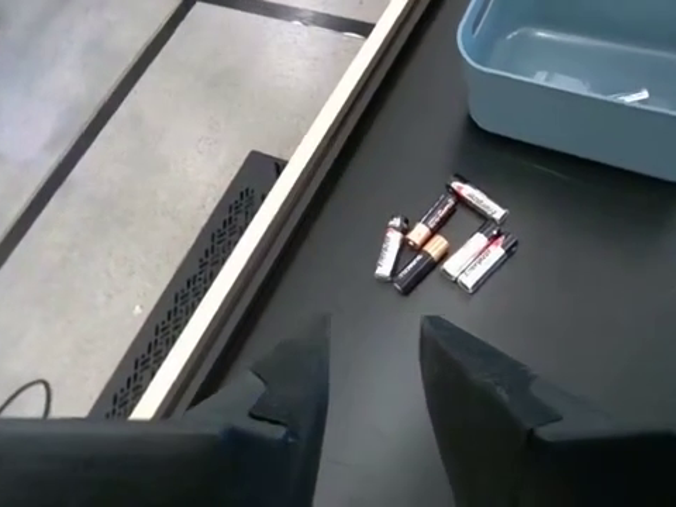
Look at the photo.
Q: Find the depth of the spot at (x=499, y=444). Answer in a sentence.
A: It's about 0.066 m away.
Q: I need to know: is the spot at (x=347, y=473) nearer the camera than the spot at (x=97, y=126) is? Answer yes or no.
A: Yes.
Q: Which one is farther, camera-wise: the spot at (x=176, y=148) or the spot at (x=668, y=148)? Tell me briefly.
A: Probably the spot at (x=176, y=148).
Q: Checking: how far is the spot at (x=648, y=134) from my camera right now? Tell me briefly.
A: 0.288 m, roughly.
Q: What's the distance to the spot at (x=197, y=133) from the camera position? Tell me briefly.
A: Roughly 1.538 m from the viewpoint.
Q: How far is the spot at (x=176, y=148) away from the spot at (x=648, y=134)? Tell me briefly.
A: Looks like 1.472 m.
